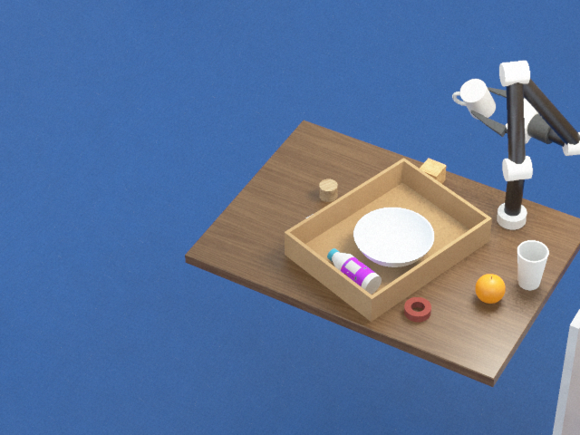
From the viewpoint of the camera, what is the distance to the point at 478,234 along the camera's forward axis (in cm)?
388.0

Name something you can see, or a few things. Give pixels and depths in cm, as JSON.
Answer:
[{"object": "bottle", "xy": [355, 270], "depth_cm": 379.5}]

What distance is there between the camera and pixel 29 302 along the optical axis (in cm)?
478.8

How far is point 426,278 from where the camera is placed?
3819 mm

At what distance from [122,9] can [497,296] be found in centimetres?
255.0

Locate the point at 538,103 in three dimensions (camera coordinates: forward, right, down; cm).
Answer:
(384.8, 59.1, -27.0)

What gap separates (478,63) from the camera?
5.606 m

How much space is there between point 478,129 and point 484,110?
120.6 cm

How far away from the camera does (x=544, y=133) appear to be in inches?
158.04

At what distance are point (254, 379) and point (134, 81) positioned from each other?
1.422m

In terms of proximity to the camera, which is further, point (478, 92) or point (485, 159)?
point (485, 159)

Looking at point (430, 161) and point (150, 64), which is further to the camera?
point (150, 64)

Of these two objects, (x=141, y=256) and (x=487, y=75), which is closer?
(x=141, y=256)

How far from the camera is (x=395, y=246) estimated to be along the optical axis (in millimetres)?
3918

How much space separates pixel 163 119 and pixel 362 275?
1785 millimetres

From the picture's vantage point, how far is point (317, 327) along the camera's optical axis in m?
4.703

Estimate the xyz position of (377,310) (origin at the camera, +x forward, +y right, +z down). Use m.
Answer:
(3.739, 0.202, 0.214)

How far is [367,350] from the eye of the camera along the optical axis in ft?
15.211
